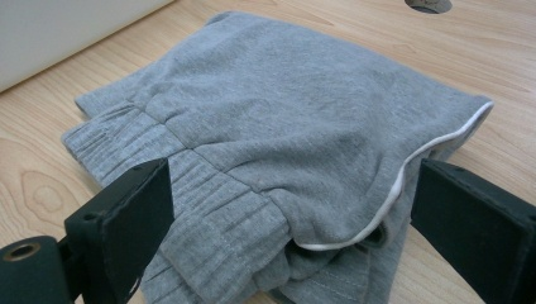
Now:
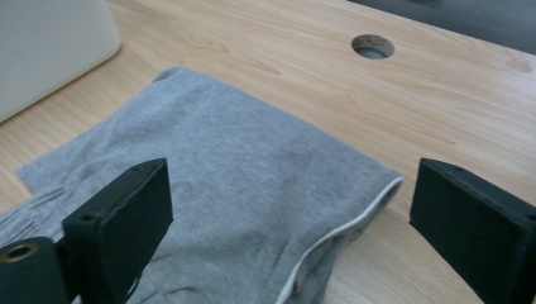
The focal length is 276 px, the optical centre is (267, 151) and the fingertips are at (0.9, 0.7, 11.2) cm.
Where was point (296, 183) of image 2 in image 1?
[382, 101]
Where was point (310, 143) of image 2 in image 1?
[391, 67]
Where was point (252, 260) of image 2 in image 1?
[349, 164]
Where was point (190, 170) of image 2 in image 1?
[258, 96]
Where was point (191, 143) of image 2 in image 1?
[256, 74]
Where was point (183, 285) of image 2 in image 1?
[280, 183]
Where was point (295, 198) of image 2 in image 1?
[382, 114]
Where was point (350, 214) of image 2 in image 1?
[450, 126]
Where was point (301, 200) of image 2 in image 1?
[388, 118]
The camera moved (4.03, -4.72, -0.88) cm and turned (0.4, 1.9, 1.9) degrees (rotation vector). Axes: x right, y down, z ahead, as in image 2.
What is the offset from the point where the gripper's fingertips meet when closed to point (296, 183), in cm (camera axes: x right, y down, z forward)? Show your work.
Match in image 1: (382, 101)
Lens distortion: small
Without the rotation = (382, 101) rotated by (-0.4, -1.9, -1.9) degrees = (370, 100)
Parallax in y = 100 - 183 = -83 px
Pixels from centre = 100 - 151 = -51 px
Depth = (focal length * move down - pixels from centre * move ahead) / parallax = (276 * (-4.72) - (-51) * (-0.88)) / (-83) = (-1302.72 - 44.88) / (-83) = -1347.6 / (-83) = 16.2 cm
Right of the camera = (x - centre x) * depth / focal length = (296 - 267) * 16.2 / 276 = 1.7 cm
Down from the camera = (y - centre y) * depth / focal length = (183 - 151) * 16.2 / 276 = 1.9 cm
Offset = (right, down, depth) - fingertips = (1.7, 1.9, 16.2) - (0.9, 0.7, 11.2) = (0.8, 1.2, 5.0) cm
Between the fingers? no
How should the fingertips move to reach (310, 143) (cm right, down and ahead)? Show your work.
Match in image 1: (391, 67)
Lens distortion: small
Without the rotation = (391, 67) rotated by (-0.4, -1.9, -1.9) degrees = (377, 66)
Parallax in y = 66 - 143 = -77 px
Pixels from centre = 66 - 151 = -85 px
Depth = (focal length * move down - pixels from centre * move ahead) / parallax = (276 * (-4.72) - (-85) * (-0.88)) / (-77) = (-1302.72 - 74.8) / (-77) = -1377.52 / (-77) = 17.9 cm
Right of the camera = (x - centre x) * depth / focal length = (310 - 267) * 17.9 / 276 = 2.8 cm
Down from the camera = (y - centre y) * depth / focal length = (143 - 151) * 17.9 / 276 = -0.5 cm
Offset = (right, down, depth) - fingertips = (2.8, -0.5, 17.9) - (0.9, 0.7, 11.2) = (1.9, -1.2, 6.7) cm
Between the fingers? no
